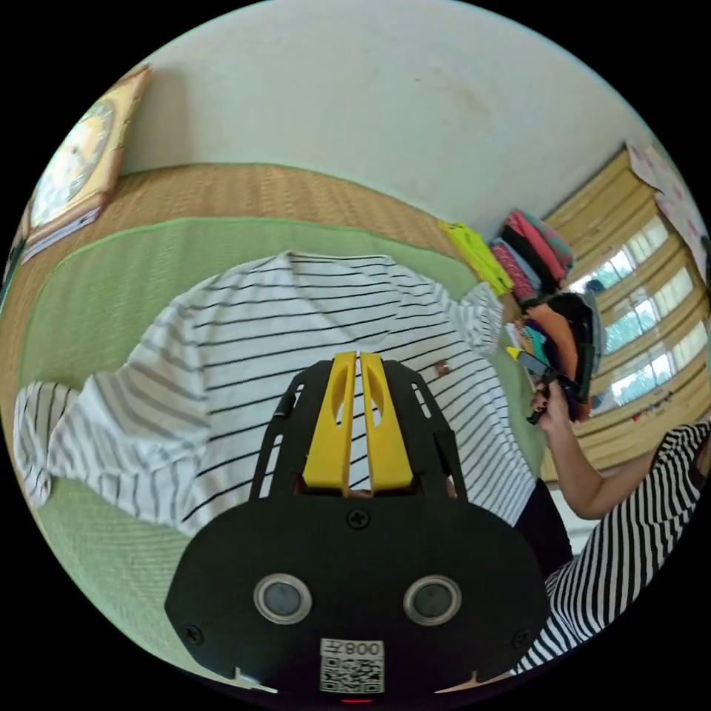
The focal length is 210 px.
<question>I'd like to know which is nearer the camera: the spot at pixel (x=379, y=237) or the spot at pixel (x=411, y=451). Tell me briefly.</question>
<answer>The spot at pixel (x=411, y=451) is closest.</answer>
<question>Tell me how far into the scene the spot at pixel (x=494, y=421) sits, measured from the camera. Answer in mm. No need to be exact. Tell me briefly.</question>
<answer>It's 302 millimeters away.</answer>
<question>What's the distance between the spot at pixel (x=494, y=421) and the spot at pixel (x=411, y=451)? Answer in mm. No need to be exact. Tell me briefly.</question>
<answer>~321 millimeters</answer>
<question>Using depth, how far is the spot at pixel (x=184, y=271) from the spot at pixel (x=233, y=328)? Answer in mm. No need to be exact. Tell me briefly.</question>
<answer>Around 101 millimeters.</answer>
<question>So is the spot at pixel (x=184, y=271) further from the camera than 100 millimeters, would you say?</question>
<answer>Yep.</answer>
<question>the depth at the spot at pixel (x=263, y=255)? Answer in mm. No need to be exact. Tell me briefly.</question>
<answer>Its depth is about 221 millimeters.</answer>
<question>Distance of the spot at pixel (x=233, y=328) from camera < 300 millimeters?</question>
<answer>Yep.</answer>
